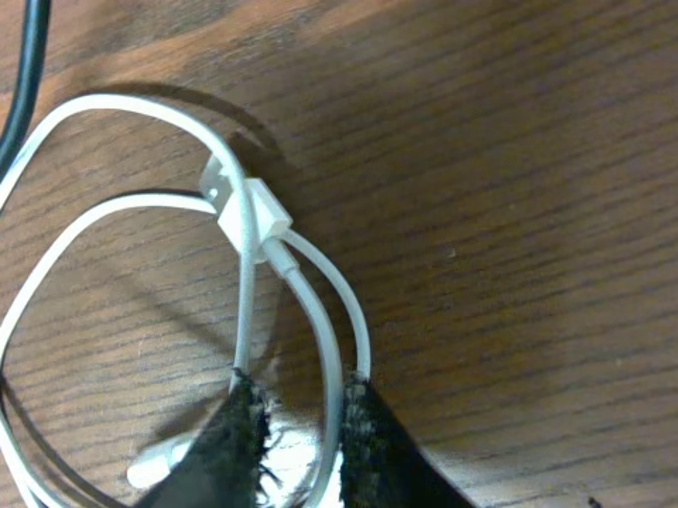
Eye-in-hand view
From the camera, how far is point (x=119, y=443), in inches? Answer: 4.7 inches.
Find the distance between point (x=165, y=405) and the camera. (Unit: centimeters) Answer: 11.6 centimeters.
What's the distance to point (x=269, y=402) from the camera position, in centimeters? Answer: 11.2 centimeters.
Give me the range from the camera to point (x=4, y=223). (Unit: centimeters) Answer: 11.9 centimeters.
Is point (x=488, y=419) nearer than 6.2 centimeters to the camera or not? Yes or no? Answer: No.
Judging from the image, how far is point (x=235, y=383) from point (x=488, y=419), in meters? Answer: 0.058 meters.
